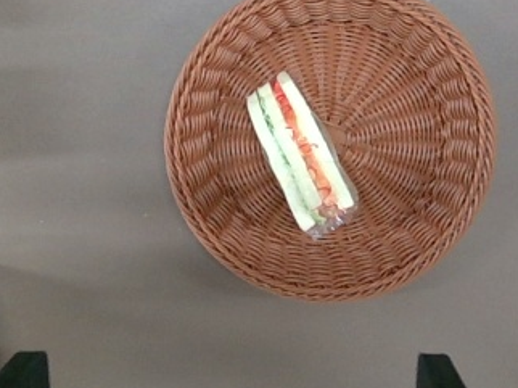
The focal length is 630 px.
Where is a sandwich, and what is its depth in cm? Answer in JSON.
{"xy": [317, 187], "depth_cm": 50.0}
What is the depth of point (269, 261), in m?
0.59
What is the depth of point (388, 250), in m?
0.60
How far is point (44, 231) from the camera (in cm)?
62.6
